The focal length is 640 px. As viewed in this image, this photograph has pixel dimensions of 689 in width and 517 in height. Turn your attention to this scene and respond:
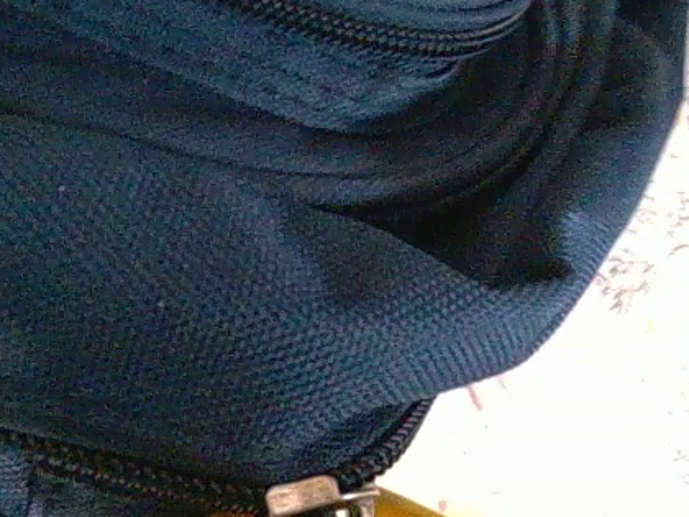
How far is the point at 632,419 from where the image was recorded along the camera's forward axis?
379mm

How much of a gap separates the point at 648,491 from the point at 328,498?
36.9 cm

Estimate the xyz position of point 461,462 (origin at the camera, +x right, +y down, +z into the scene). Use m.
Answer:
(0.054, 0.093, 0.292)

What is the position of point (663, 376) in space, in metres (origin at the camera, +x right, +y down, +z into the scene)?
(0.200, 0.074, 0.406)

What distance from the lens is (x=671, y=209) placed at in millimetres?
449

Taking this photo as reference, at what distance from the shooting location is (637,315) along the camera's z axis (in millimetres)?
400

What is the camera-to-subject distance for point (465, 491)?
0.949 ft

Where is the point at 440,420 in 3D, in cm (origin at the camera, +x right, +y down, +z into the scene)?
(4.3, 7.3, 28.8)

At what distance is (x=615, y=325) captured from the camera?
1.262 feet

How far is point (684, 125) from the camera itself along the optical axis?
483 mm

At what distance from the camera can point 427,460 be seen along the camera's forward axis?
280mm

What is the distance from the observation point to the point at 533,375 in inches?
13.06

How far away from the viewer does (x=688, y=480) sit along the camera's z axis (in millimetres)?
404
